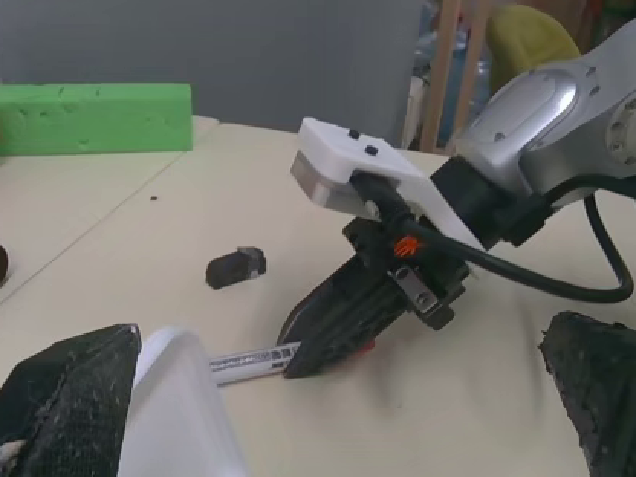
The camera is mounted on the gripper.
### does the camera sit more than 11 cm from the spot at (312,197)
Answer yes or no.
yes

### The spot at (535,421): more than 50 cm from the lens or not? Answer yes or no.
no

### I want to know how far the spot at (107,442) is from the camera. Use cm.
8.2 cm

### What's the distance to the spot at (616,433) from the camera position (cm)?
8.0 cm

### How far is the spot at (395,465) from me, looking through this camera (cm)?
27.1 cm

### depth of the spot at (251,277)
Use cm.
40.1 cm

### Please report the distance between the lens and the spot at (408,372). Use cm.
32.3 cm

